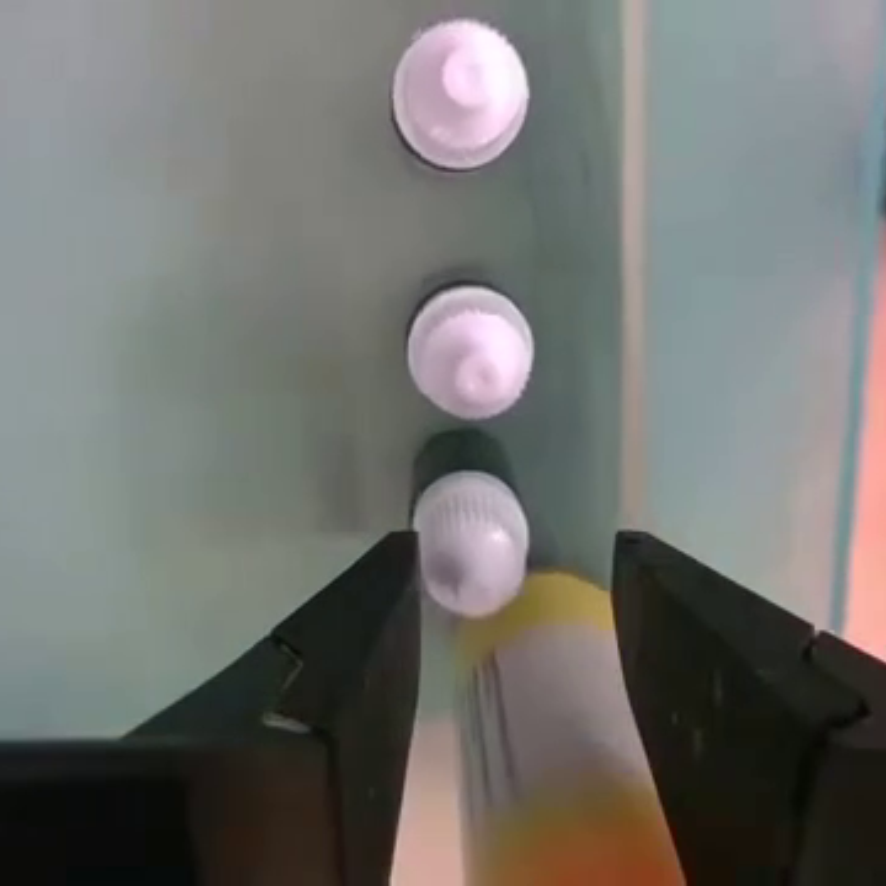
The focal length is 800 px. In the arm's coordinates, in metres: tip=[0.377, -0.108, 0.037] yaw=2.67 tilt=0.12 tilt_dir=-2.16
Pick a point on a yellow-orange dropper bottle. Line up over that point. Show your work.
Yellow-orange dropper bottle: pixel (540, 695)
Spot straight below the gripper: (528, 560)
Gap right in the picture ≈ 0.002 m
Gap up in the picture ≈ -0.020 m
Picture right, in the arm's axes = (cos(yaw), sin(yaw)) = (cos(2.67), sin(2.67)) = (-0.891, 0.454)
Picture up, in the arm's axes = (-sin(yaw), cos(yaw)) = (-0.454, -0.891)
Move = gap right · picture right + gap up · picture up = 0.002 · (-0.891, 0.454) + (-0.020) · (-0.454, -0.891) = (0.007, 0.019) m
Target = tip + move = (0.377, -0.108) + (0.007, 0.019) = (0.384, -0.089) m
Distance to move = √(0.007² + 0.019²) = 0.02025 m
Lined up already (within 0.02 m)? 0.02025 ≥ 0.02, so no
